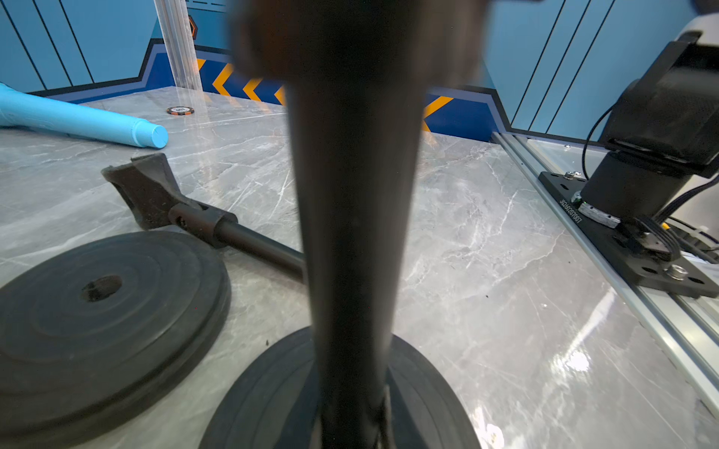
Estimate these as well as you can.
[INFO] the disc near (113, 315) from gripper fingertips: 0.12 m
